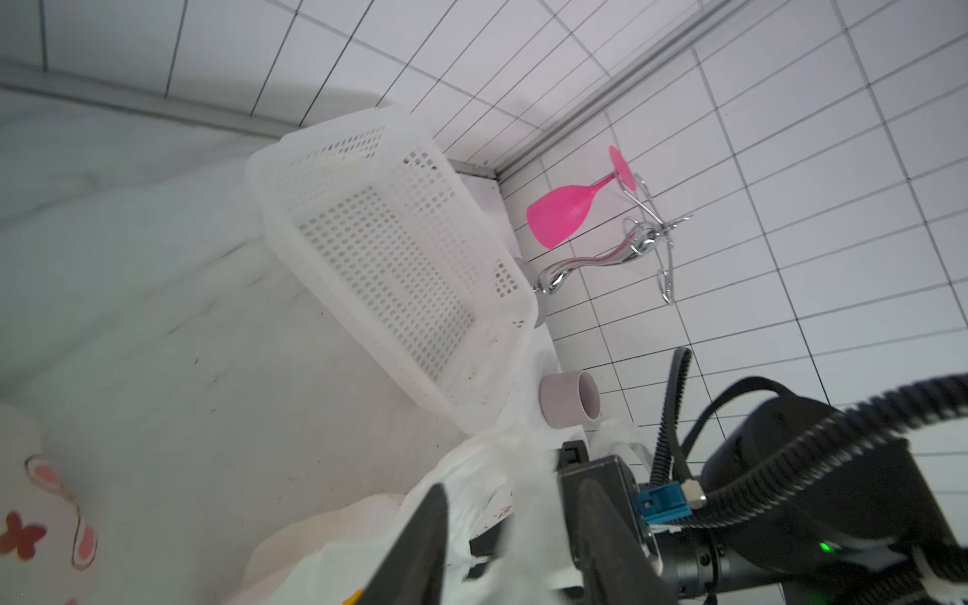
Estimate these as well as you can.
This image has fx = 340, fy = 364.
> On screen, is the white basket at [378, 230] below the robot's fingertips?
no
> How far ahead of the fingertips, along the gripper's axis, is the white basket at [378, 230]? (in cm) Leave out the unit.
41.3
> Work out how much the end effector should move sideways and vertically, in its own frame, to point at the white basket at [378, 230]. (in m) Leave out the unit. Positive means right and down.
(-0.173, 0.042)
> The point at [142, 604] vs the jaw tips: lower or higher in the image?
lower
